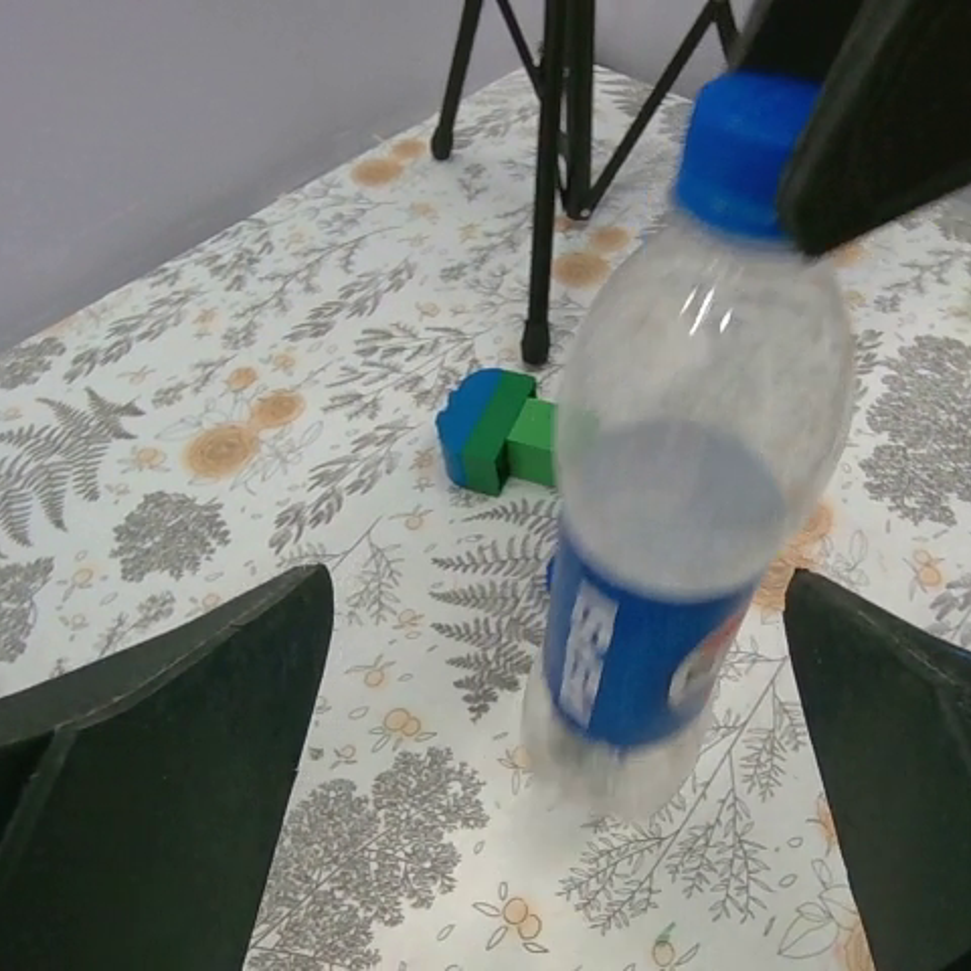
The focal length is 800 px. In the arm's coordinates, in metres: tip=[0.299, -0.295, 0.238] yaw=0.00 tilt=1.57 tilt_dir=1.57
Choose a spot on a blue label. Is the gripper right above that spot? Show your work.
Blue label: at (634, 662)
Going straight down, the gripper lands at: (562, 883)
Gap right in the image ≈ 0.019 m
Gap up in the image ≈ 0.018 m
Image right, in the arm's axes = (cos(yaw), sin(yaw)) = (cos(0.00), sin(0.00)) = (1.000, 0.000)
Image up, in the arm's axes = (-sin(yaw), cos(yaw)) = (0.000, 1.000)
Move = gap right × image right + gap up × image up = 0.019 × (1.000, 0.000) + 0.018 × (0.000, 1.000) = (0.019, 0.018) m
Goal = tip + move = (0.299, -0.295) + (0.019, 0.018) = (0.318, -0.277) m
Length of the move = √(0.019² + 0.018²) = 0.026 m
Lined up (within 0.02 m)? 0.026 ≥ 0.02, so no
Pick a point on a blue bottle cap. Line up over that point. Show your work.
Blue bottle cap: at (751, 116)
Going straight down, the gripper lands at: (562, 883)
Gap right in the image ≈ 0.030 m
Gap up in the image ≈ 0.045 m
Image right, in the arm's axes = (cos(yaw), sin(yaw)) = (cos(0.00), sin(0.00)) = (1.000, 0.000)
Image up, in the arm's axes = (-sin(yaw), cos(yaw)) = (0.000, 1.000)
Move = gap right × image right + gap up × image up = 0.030 × (1.000, 0.000) + 0.045 × (0.000, 1.000) = (0.030, 0.045) m
Goal = tip + move = (0.299, -0.295) + (0.030, 0.045) = (0.329, -0.250) m
Length of the move = √(0.030² + 0.045²) = 0.054 m
Lined up to begin with (within 0.02 m)? 0.054 ≥ 0.02, so no
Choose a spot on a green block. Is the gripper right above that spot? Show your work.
Green block: at (531, 446)
Going straight down, the gripper lands at: (562, 883)
Gap right in the image ≈ -0.019 m
Gap up in the image ≈ 0.200 m
Image right, in the arm's axes = (cos(yaw), sin(yaw)) = (cos(0.00), sin(0.00)) = (1.000, 0.000)
Image up, in the arm's axes = (-sin(yaw), cos(yaw)) = (0.000, 1.000)
Move = gap right × image right + gap up × image up = -0.019 × (1.000, 0.000) + 0.200 × (0.000, 1.000) = (-0.019, 0.200) m
Goal = tip + move = (0.299, -0.295) + (-0.019, 0.200) = (0.280, -0.095) m
Length of the move = √((-0.019)² + 0.200²) = 0.201 m
Lined up (within 0.02 m)? 0.201 ≥ 0.02, so no
